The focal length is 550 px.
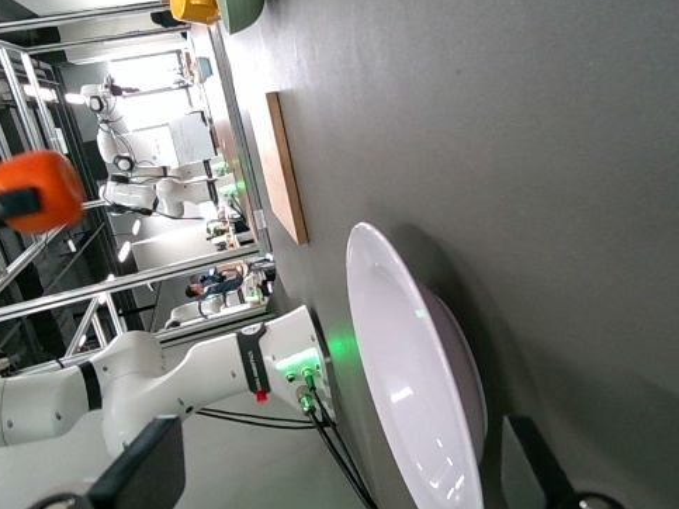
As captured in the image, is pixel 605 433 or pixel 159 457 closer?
pixel 159 457

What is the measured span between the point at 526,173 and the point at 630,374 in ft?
0.28

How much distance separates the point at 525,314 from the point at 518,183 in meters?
0.06

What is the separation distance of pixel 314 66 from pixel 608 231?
0.41 meters

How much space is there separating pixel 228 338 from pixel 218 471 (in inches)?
9.83

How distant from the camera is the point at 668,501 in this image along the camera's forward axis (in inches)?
6.99

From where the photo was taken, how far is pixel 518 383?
26.8 centimetres

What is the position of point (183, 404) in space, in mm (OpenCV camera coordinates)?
(-265, 255, 946)

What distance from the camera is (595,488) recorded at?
221 millimetres

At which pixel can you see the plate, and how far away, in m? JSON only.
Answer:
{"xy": [415, 397], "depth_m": 0.414}

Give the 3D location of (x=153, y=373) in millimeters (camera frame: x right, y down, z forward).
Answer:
(-320, 206, 963)

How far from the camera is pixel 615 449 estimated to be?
20.1cm

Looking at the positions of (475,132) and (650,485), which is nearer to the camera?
(650,485)

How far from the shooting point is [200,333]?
1.60m

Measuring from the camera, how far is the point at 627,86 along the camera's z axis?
0.15m

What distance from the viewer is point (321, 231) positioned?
28.67 inches

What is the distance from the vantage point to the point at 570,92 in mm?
175

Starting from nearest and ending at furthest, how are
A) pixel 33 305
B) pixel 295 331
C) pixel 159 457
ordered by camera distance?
pixel 159 457 < pixel 295 331 < pixel 33 305
